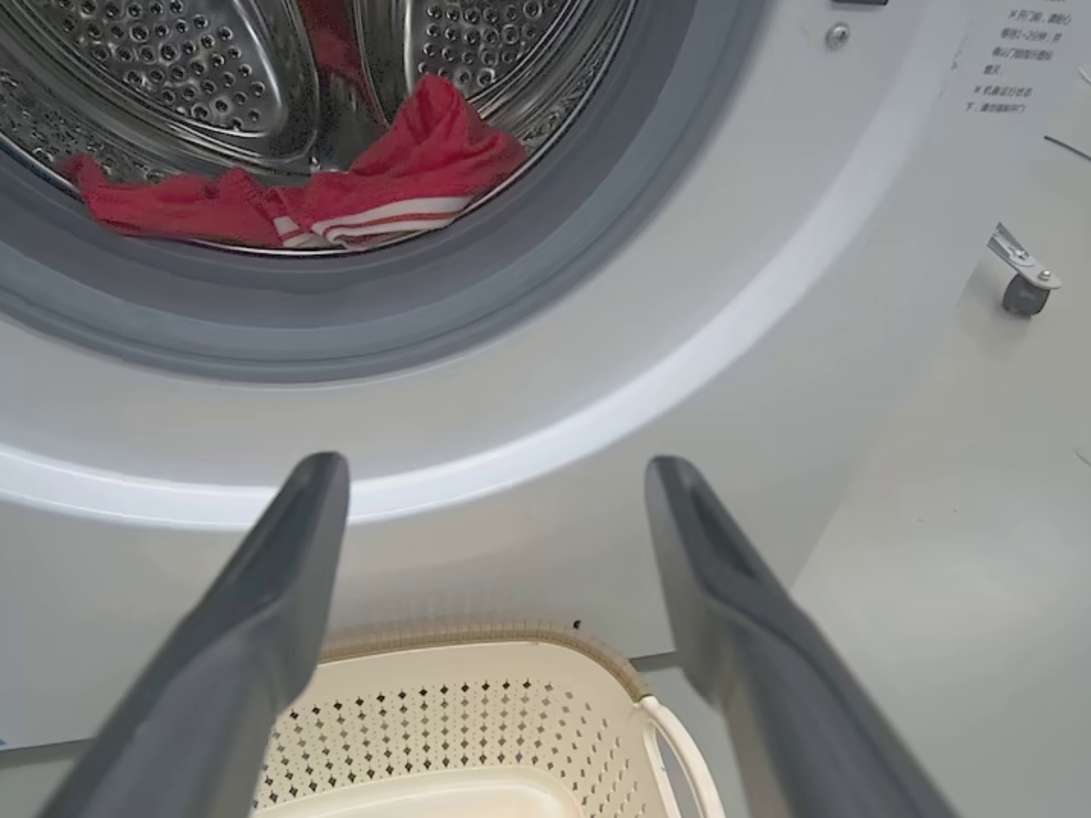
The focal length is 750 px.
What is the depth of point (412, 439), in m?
0.337
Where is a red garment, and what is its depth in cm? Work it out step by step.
Location: (441, 159)
Edge pixels: (109, 227), (508, 135)
Apparent size = √((508 - 109)² + (227 - 135)²) = 409 px
True size ≈ 17.1 cm
Distance = focal length × true size / apparent size = 750 × 17.1 / 409 = 31.4 cm
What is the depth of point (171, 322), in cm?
27.4
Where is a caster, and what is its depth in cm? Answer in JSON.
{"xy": [1023, 300], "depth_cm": 85.4}
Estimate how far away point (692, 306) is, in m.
0.313
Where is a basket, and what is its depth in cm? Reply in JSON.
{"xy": [460, 791], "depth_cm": 44.4}
